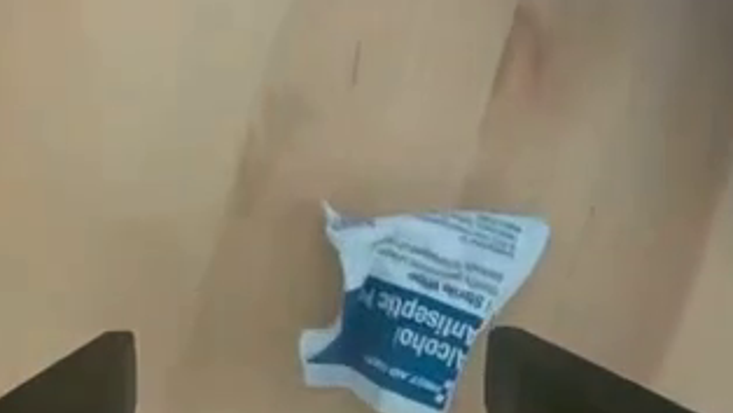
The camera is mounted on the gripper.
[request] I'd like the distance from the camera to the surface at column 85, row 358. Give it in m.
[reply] It's 0.09 m away.
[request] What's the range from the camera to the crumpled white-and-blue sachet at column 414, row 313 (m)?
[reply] Around 0.15 m.
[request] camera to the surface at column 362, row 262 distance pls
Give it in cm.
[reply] Somewhere near 15 cm.
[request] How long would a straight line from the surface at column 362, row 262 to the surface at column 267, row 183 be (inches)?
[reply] Roughly 1 in in a straight line.
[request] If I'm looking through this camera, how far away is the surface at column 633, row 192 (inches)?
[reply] Somewhere near 6 in.
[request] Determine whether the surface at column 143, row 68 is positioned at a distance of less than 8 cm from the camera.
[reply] no
